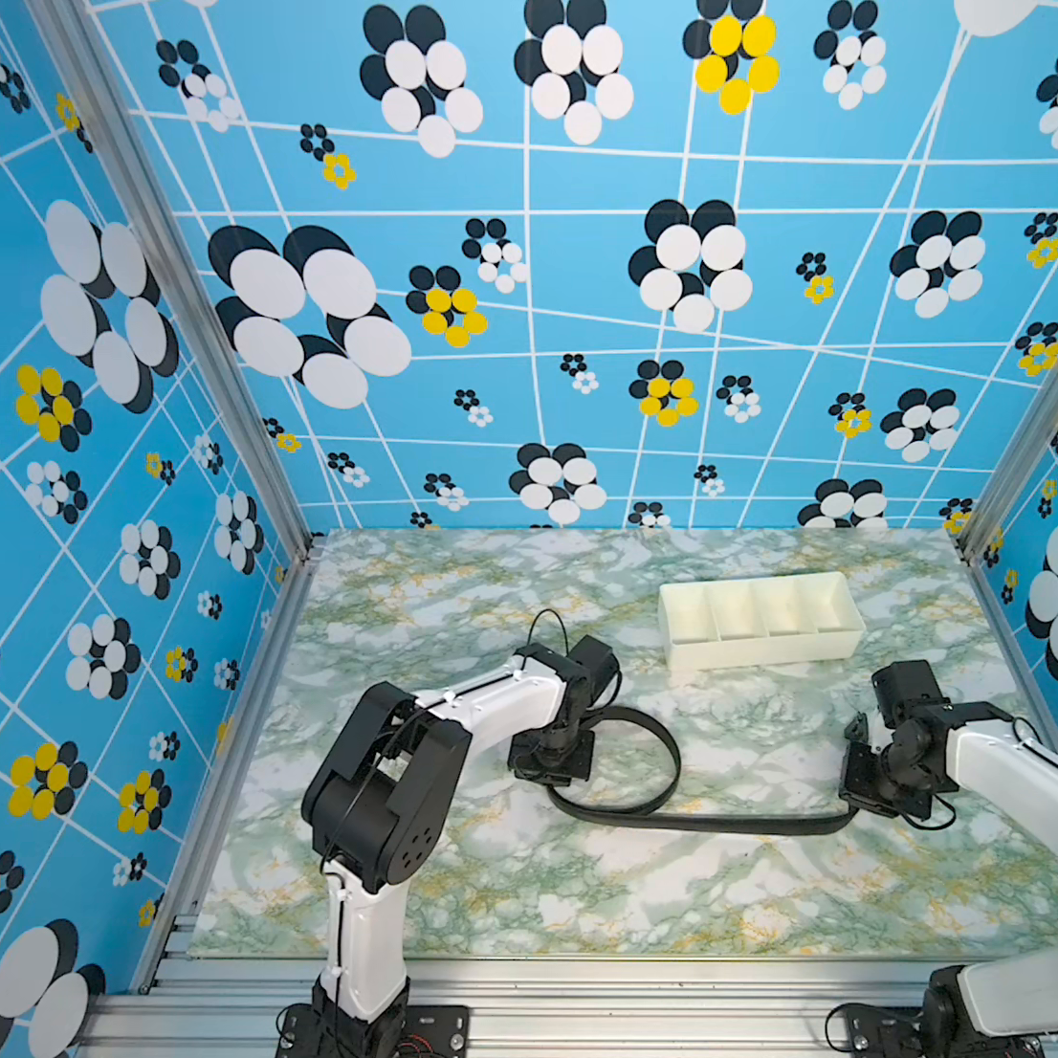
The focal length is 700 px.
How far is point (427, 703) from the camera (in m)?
0.560
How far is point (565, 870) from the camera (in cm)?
87.8
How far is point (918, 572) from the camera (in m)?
1.188
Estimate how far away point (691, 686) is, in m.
1.045
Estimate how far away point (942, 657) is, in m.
1.078
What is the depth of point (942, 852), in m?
0.887
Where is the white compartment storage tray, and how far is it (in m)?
(772, 619), 1.119 m
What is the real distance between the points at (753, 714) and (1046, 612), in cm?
48.6
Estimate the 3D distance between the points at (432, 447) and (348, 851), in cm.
74.9
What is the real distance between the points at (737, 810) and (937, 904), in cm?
25.5
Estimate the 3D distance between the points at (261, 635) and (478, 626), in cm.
36.6
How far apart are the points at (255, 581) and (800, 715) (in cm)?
88.5
